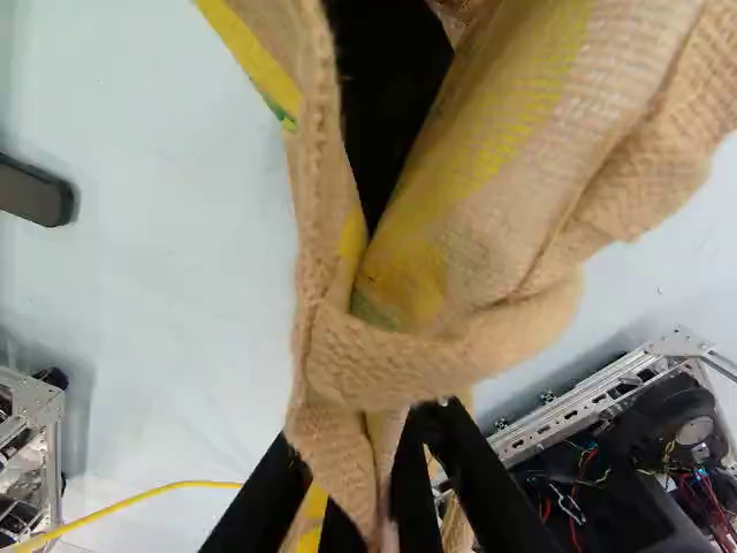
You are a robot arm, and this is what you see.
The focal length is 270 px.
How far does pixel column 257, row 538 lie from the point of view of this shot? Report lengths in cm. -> Around 8.2 cm.
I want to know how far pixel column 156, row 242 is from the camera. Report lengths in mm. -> Around 391 mm.
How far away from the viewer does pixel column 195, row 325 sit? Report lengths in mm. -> Around 446 mm.
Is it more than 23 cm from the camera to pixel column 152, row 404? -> Yes.
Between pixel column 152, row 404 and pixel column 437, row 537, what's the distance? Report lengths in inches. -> Around 25.0 in.
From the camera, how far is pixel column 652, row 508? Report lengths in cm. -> Around 37.0 cm.
